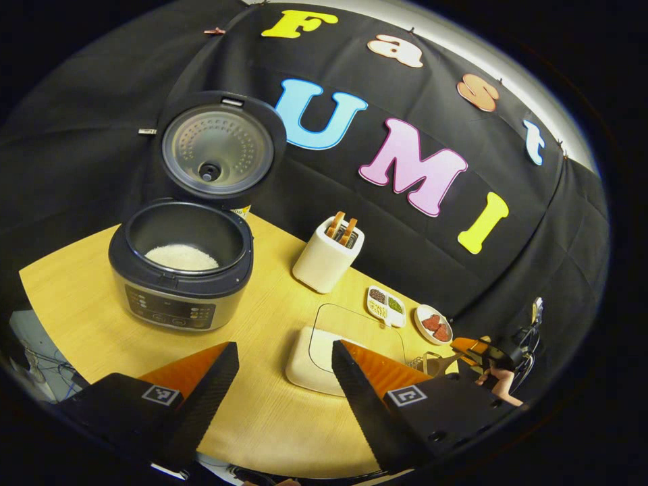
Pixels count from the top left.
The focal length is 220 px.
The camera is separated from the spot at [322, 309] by 0.536 m.
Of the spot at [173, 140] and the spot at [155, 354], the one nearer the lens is the spot at [155, 354].
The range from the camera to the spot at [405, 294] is 0.901 m.
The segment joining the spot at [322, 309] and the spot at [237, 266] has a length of 0.307 m.
